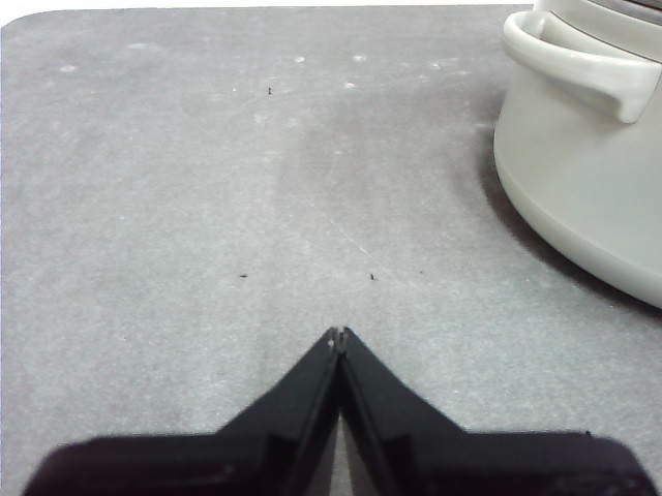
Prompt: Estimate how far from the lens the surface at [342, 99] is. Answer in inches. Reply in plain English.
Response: The z-distance from the camera to the surface at [342, 99] is 16.7 inches.

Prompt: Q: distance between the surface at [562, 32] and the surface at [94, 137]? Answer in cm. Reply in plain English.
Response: Straight-line distance, the surface at [562, 32] to the surface at [94, 137]: 32.9 centimeters.

